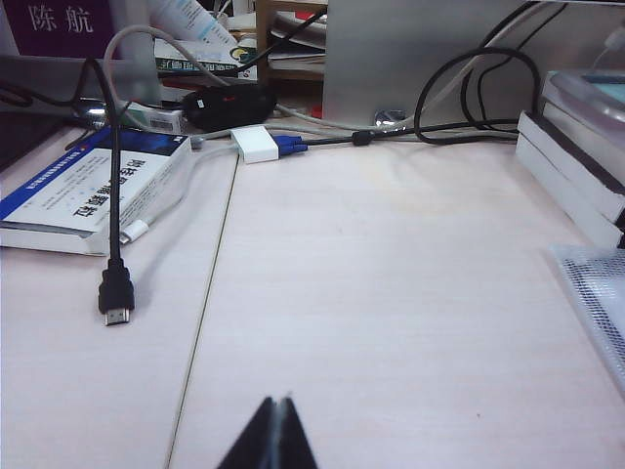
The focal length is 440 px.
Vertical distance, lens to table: 216 mm.
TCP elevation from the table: 130 mm.
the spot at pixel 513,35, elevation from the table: 122 mm.
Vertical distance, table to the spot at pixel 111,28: 109 mm.
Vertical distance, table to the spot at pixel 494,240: 0 mm.
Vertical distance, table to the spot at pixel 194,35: 81 mm.
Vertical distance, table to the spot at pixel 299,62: 63 mm.
